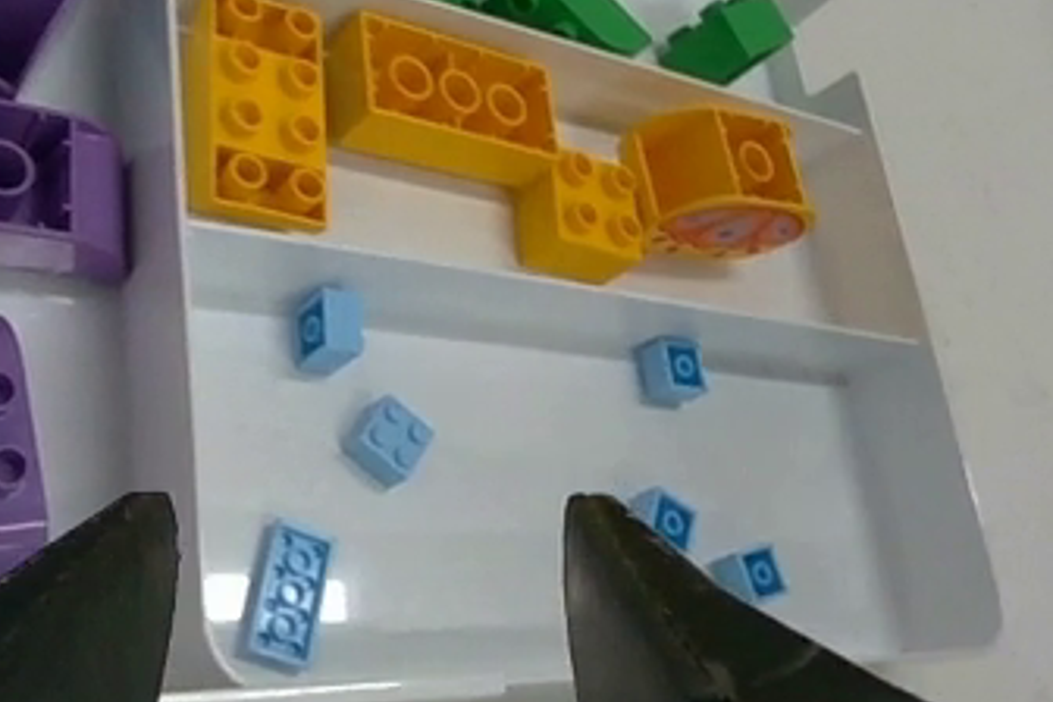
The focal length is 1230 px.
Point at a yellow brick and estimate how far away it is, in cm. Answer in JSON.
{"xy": [421, 98], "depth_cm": 32.5}
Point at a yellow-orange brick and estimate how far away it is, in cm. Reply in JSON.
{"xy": [255, 133], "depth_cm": 29.4}
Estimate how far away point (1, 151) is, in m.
0.260
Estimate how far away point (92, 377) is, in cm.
27.4
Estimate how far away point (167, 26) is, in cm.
27.2
